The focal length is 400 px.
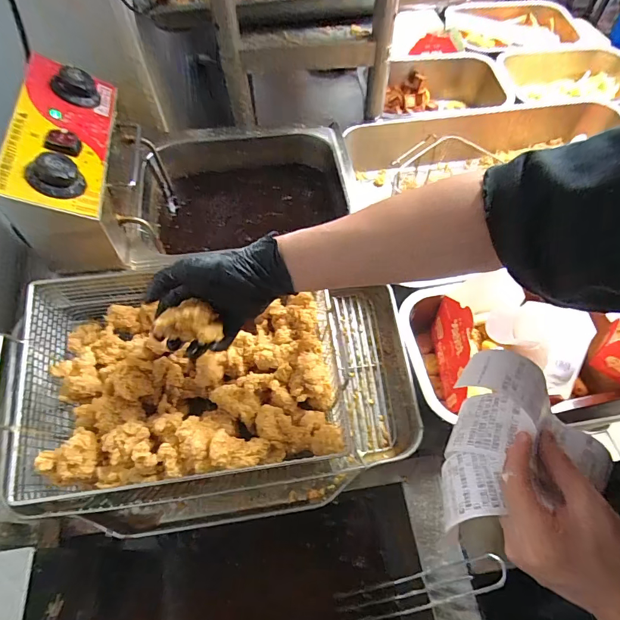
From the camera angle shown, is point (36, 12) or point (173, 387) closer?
point (173, 387)

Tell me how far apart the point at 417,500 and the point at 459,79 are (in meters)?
0.942

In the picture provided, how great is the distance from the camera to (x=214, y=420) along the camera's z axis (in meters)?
0.470

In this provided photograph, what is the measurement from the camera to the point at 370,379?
1.834 ft

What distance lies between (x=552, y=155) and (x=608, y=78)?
0.925m

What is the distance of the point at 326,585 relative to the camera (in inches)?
20.09

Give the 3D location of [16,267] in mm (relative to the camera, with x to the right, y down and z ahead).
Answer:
(-561, -76, 788)

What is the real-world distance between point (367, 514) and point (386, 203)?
0.448 meters

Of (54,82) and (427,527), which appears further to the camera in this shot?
(54,82)

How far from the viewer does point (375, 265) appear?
1.216ft

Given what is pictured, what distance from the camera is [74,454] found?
1.382 ft

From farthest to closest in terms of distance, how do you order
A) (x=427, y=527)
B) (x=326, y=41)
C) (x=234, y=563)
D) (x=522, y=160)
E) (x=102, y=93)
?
(x=326, y=41) > (x=102, y=93) > (x=234, y=563) > (x=427, y=527) > (x=522, y=160)

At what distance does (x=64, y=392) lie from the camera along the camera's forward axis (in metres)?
0.491

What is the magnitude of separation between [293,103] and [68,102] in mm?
719

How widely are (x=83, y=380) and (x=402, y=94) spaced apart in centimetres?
88.7

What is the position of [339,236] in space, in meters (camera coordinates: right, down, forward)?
(0.028, -0.064, 0.368)

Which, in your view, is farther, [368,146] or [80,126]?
[368,146]

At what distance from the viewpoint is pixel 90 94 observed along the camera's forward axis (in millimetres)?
568

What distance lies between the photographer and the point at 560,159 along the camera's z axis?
0.953ft

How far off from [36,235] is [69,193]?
0.080 m

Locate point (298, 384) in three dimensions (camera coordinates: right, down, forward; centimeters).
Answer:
(-1.3, 9.7, 49.4)

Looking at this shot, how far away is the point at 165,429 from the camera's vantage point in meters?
0.443

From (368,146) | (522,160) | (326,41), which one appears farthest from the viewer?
(368,146)
